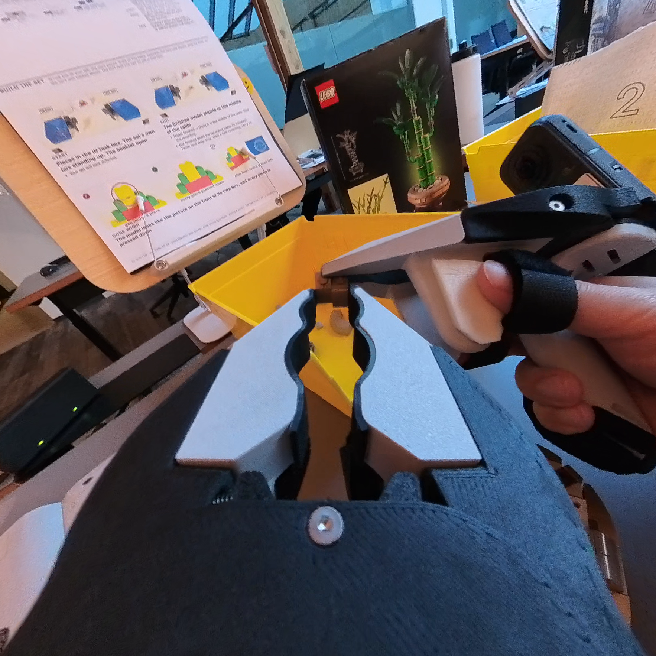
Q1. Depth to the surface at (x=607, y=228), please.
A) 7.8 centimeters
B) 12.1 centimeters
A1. B)

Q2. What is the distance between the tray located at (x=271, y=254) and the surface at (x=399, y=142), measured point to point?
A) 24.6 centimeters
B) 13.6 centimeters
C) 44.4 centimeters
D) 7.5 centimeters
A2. A)

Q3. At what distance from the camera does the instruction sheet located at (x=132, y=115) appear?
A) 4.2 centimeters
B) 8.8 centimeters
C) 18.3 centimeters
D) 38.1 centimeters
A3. D)

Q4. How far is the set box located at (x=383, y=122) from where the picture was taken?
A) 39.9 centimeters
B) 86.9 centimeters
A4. A)

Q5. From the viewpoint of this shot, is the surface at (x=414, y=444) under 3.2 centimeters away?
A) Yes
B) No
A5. B)

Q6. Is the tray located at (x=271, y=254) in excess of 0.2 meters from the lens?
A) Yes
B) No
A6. A)

